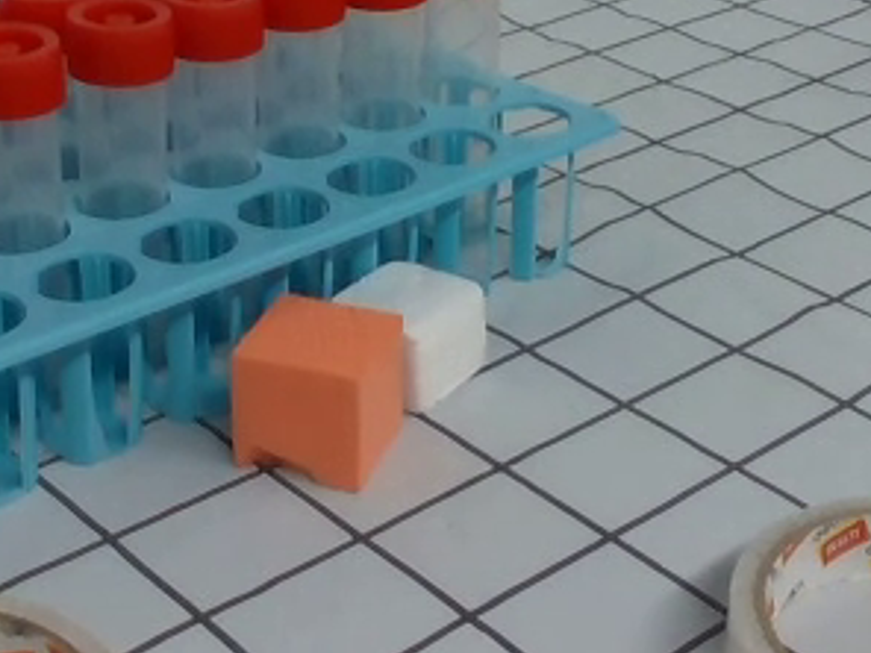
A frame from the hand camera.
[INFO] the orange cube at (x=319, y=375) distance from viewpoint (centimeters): 46.8
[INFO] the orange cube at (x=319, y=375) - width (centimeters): 4.8
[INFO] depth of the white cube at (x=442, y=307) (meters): 0.512
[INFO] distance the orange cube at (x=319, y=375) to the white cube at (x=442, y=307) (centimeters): 5.6
